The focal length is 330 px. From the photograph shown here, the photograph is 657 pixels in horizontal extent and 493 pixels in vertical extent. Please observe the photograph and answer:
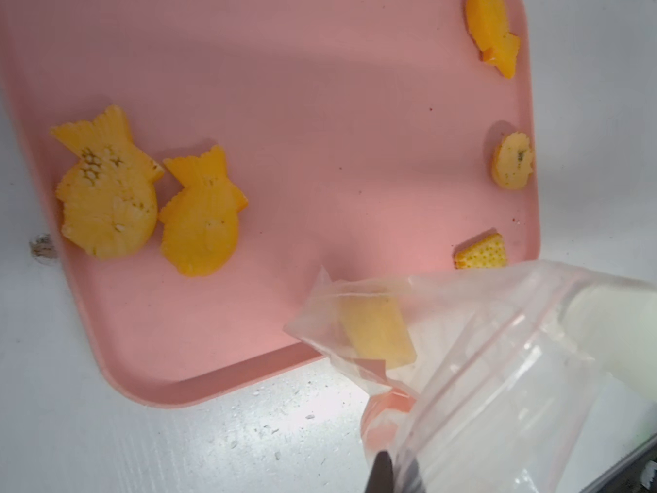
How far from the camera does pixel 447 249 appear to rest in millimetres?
245

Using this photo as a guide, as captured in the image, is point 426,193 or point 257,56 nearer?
point 257,56

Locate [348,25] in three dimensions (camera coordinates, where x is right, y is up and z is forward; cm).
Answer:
(1.6, 12.9, 21.7)

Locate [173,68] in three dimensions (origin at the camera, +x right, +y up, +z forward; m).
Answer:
(-0.076, 0.084, 0.189)

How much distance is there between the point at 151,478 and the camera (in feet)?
0.621

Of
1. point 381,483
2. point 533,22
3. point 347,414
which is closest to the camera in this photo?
point 381,483

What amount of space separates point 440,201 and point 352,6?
0.431 ft

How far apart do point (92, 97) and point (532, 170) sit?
11.47 inches

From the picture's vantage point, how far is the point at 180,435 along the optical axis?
19.3 cm

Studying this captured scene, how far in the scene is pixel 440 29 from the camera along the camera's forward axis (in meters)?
0.238

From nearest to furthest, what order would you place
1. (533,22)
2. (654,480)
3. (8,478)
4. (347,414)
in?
(8,478), (347,414), (533,22), (654,480)

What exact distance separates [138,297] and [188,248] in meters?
0.037

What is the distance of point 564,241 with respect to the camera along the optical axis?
29.3 centimetres

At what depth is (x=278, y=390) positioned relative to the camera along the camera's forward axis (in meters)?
0.211

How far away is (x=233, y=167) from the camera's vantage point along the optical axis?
198 millimetres

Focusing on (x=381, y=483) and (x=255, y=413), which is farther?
(x=255, y=413)

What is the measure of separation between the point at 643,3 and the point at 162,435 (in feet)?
1.841

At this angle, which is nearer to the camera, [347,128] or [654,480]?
[347,128]

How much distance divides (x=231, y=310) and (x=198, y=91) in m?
0.113

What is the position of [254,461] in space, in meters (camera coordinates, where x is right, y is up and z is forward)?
(-0.046, -0.129, 0.207)

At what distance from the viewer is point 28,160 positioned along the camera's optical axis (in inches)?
6.75

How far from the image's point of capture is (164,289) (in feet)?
0.617

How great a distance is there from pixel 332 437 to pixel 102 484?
5.05 inches
